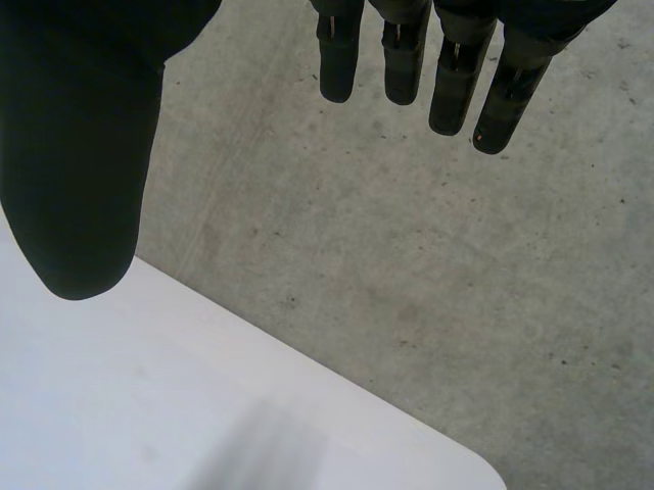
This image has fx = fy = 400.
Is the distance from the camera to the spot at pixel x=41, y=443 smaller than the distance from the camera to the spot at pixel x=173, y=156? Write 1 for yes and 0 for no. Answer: 1
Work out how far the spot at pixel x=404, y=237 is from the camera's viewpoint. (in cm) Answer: 65.6
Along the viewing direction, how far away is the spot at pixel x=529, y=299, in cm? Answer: 63.3
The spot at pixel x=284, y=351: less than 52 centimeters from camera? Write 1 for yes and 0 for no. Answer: 0
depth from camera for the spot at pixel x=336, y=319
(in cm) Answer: 69.5
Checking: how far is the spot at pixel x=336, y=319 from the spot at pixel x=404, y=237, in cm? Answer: 18.2
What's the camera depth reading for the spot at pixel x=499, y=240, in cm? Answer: 62.9
